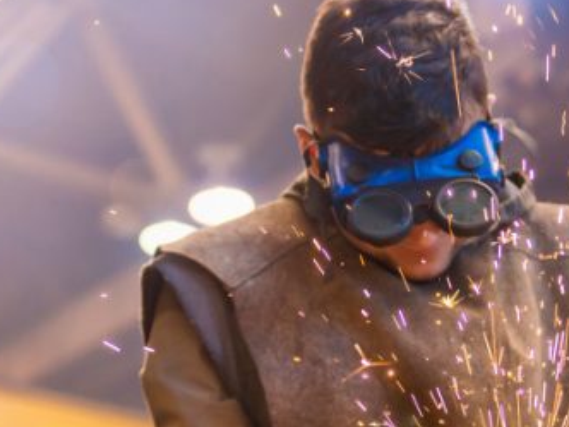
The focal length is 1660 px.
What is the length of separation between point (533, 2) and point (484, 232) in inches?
274

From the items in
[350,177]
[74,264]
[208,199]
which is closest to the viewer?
[350,177]

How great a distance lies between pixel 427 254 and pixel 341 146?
17 cm

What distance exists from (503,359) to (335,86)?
390 mm

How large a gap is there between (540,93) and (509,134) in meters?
6.57

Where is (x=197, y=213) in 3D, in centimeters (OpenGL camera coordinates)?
(-45, 0, -869)

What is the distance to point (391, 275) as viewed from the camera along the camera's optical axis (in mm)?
2072

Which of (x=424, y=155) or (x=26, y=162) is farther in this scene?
(x=26, y=162)

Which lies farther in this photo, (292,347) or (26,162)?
(26,162)

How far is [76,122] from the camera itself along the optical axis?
34.0 ft

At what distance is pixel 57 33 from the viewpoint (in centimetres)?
918

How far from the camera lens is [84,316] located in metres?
11.5

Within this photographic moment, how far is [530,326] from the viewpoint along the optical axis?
2.07 metres

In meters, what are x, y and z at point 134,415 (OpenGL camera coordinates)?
(-0.87, -1.18, -9.62)

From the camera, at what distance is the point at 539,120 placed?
8899 mm

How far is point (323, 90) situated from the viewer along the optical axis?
2.03m

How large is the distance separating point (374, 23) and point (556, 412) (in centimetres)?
52

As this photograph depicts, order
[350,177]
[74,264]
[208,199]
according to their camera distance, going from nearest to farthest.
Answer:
[350,177] < [208,199] < [74,264]

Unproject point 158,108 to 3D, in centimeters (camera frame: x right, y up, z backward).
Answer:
(-76, 63, -1001)

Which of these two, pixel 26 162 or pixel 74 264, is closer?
pixel 26 162

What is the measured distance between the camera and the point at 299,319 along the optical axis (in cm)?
206

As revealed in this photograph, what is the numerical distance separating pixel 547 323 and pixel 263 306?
36 centimetres

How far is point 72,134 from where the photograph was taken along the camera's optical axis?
10.5 meters
